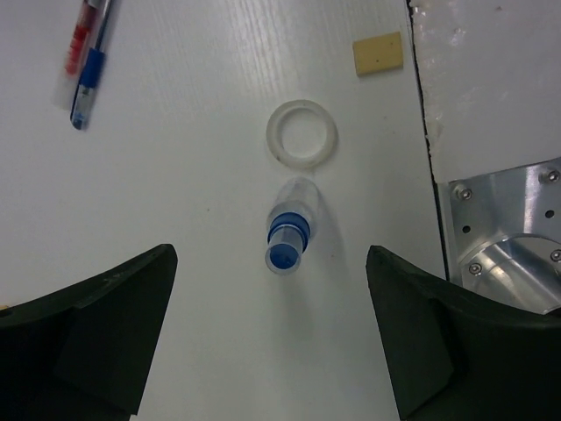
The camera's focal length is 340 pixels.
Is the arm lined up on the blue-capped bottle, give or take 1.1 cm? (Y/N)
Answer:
N.
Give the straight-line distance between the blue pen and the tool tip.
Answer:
23.0 cm.
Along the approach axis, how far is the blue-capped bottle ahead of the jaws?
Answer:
3.5 cm.
